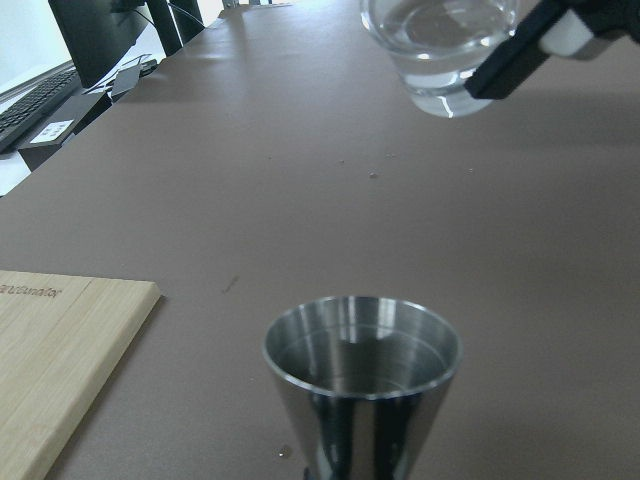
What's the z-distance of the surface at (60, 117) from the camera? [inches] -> It's 35.3in away.
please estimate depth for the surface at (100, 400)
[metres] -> Approximately 0.340m.
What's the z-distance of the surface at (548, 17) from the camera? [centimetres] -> About 13.5cm from the camera.
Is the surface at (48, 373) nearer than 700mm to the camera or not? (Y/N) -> Y
